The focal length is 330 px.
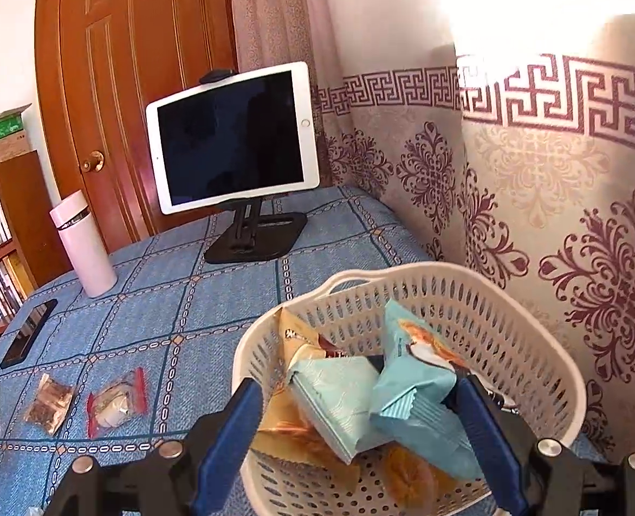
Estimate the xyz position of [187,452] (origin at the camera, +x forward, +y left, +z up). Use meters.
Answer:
(0.069, 0.035, -0.047)

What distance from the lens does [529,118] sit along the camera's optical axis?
0.156m

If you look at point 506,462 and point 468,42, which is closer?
point 506,462

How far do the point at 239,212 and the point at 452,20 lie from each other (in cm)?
38.5

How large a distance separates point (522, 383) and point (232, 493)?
0.194 metres

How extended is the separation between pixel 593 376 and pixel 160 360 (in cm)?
39.5

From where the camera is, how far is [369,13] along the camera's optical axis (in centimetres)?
34.6

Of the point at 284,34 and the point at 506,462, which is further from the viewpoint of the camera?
the point at 284,34

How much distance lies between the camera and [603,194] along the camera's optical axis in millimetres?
146

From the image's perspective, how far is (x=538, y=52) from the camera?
0.133m

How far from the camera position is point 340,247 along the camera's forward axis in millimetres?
433

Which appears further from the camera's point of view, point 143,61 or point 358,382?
point 143,61

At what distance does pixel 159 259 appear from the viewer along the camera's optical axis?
52.5 cm

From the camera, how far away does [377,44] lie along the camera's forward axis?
14.44 inches

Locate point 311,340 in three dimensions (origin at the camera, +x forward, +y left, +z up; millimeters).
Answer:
(191, 4, -48)

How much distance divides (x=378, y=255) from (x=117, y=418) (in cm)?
32.9

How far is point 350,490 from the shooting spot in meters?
0.160

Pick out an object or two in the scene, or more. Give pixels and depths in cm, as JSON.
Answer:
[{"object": "patterned curtain", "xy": [634, 262], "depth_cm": 13.3}, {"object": "white perforated basket", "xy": [525, 348], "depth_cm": 15.4}]
